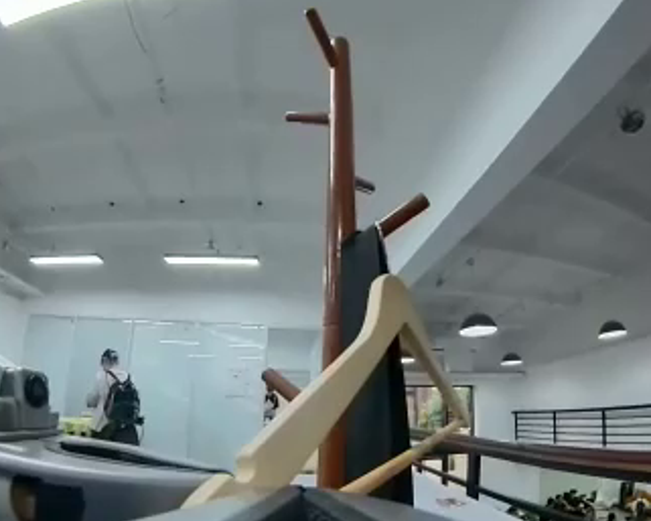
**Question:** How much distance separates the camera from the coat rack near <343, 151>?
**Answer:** Close to 378 millimeters.

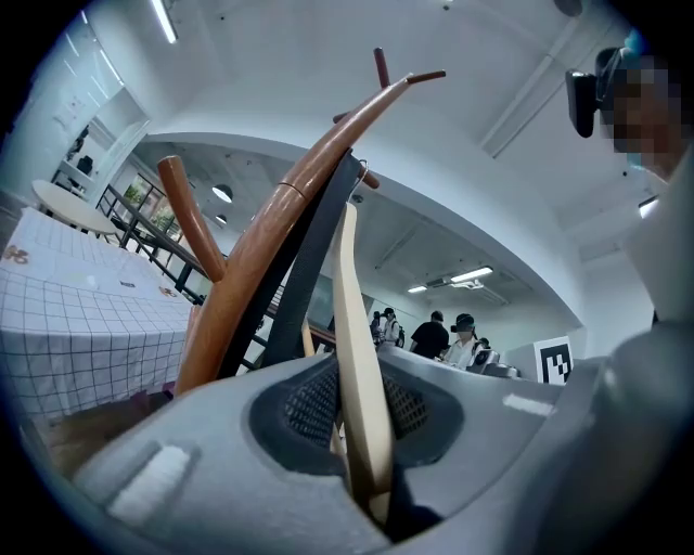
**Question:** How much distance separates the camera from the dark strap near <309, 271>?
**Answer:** Close to 137 millimeters.

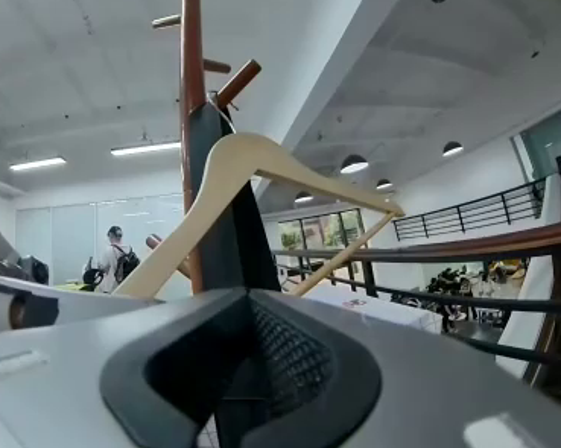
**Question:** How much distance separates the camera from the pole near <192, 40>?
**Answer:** Close to 233 millimeters.

